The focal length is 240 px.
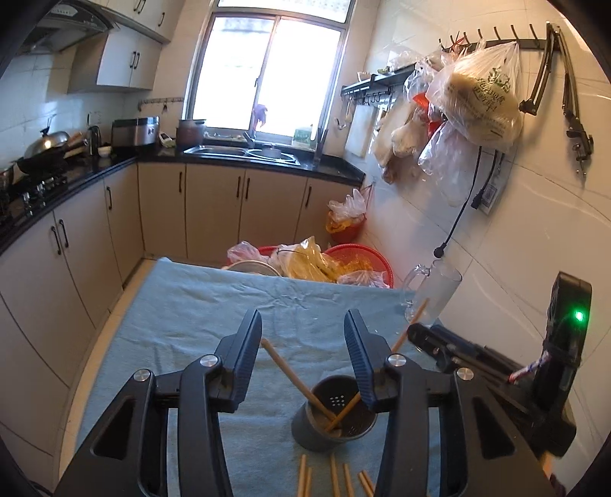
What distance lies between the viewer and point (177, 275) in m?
0.456

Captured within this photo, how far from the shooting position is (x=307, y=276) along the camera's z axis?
818 millimetres

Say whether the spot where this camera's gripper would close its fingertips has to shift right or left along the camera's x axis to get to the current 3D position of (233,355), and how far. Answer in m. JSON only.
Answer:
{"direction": "left", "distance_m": 0.028}

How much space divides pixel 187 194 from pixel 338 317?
1.234 metres

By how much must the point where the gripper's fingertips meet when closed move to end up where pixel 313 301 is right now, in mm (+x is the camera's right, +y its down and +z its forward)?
(20, 64, 367)

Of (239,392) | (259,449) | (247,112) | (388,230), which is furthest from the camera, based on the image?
(247,112)

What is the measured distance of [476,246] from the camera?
541 millimetres

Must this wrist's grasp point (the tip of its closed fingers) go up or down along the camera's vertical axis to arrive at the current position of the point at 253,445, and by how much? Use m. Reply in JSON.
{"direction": "down", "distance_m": 0.210}

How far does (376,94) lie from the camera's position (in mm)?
1145

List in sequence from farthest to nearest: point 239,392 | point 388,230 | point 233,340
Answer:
point 388,230, point 233,340, point 239,392

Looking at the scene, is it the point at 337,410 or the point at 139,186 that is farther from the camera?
the point at 139,186

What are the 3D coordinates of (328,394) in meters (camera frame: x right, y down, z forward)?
(0.029, 0.160, 0.236)

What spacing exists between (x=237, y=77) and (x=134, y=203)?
49.37 inches

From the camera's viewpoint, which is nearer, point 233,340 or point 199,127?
point 233,340

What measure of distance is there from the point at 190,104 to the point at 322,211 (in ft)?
4.623

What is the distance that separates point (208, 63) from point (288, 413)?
2.202 meters

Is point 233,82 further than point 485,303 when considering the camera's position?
Yes

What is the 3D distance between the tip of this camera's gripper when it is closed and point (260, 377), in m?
0.251

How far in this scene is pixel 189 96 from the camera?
1.416 metres

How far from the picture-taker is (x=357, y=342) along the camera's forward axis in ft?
0.320

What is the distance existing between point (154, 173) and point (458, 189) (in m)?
1.532

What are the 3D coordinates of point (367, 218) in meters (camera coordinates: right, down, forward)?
(0.355, -0.202, 1.262)

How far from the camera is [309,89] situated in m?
1.552

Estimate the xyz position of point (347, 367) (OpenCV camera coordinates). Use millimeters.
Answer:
(75, 194, 367)

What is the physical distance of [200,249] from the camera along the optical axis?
1.504m

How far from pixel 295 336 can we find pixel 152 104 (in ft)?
6.688

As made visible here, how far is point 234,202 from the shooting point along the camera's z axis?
1357 millimetres
